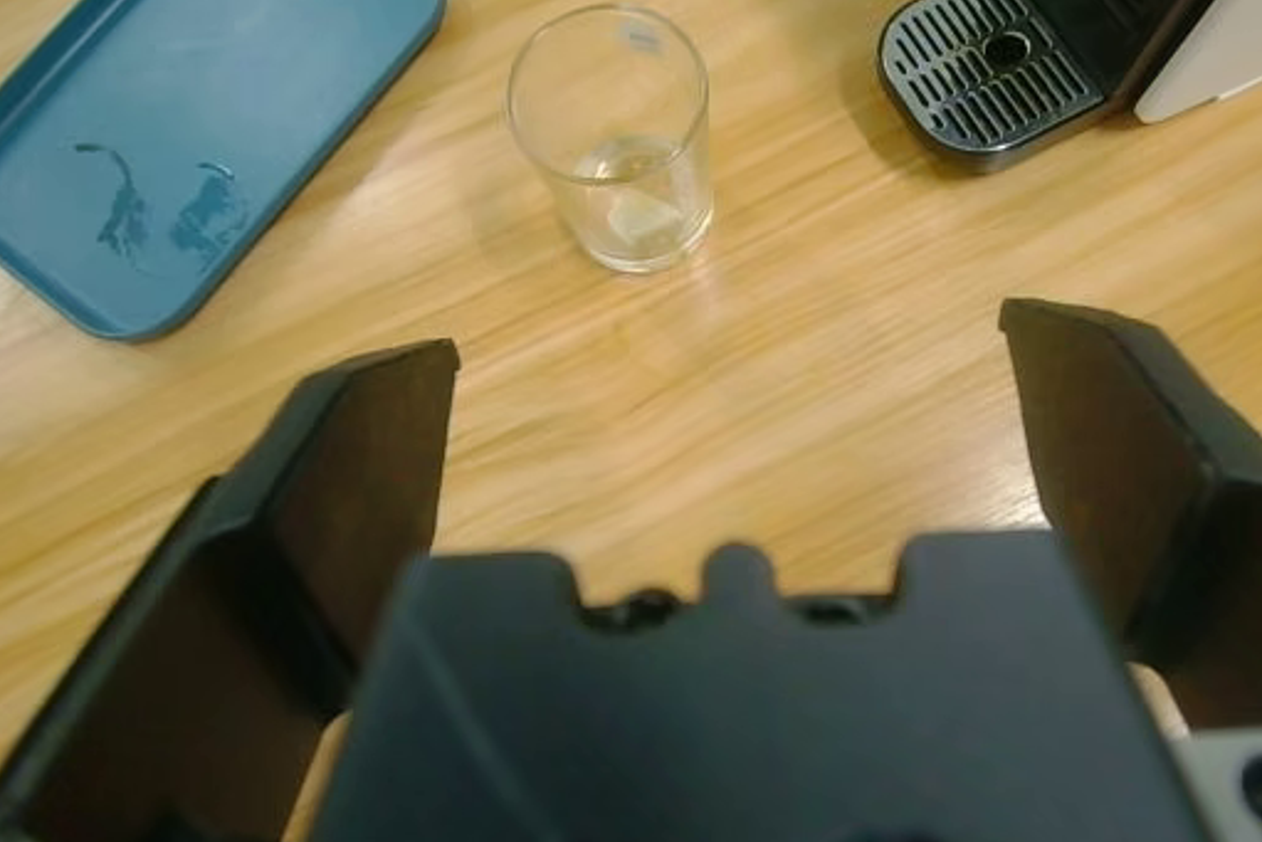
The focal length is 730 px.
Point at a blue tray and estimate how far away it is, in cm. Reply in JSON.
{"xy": [151, 137], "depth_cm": 35.7}
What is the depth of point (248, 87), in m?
0.361
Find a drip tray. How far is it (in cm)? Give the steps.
Position in the image: (974, 65)
Edge pixels: (917, 123), (1045, 22)
Size in pixels = √((1045 − 917)² + (123 − 22)²) = 163 px
Physical size ≈ 7.3 cm
Depth = focal length × physical size / size in pixels = 730 × 7.3 / 163 = 32.7 cm
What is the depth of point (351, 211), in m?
0.343
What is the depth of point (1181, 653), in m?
0.084
